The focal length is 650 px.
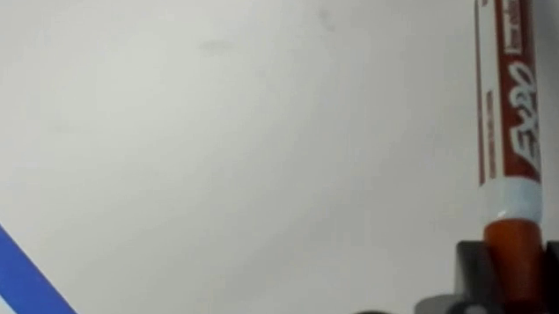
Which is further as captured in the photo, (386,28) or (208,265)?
(208,265)

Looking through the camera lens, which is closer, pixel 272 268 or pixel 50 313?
pixel 272 268

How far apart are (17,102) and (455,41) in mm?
173

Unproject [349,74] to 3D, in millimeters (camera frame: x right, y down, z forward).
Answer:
(26, -30, 235)

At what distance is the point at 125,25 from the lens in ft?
0.851

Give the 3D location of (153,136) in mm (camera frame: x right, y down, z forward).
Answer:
(-47, -7, 264)

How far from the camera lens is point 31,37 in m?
0.273

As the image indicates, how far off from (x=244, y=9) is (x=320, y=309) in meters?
0.117

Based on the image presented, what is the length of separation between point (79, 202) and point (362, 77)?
0.128m

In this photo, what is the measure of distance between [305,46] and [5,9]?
0.385ft

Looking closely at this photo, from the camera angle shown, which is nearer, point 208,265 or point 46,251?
point 208,265

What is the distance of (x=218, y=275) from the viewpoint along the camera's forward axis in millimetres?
267

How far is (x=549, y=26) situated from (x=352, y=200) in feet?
0.307

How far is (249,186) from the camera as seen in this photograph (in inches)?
10.05

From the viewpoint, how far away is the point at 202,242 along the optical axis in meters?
0.266

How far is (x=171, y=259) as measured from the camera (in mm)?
272

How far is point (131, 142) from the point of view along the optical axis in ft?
0.879

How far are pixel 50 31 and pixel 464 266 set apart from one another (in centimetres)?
19.2

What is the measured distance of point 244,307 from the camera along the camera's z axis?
0.872 feet

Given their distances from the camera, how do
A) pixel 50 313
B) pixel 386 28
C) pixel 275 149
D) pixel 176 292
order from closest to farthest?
1. pixel 386 28
2. pixel 275 149
3. pixel 176 292
4. pixel 50 313

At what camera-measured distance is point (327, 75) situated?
0.237m

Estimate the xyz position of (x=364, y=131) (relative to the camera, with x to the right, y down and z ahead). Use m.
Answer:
(0.031, -0.009, 0.237)

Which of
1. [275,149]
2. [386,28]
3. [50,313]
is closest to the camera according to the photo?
[386,28]
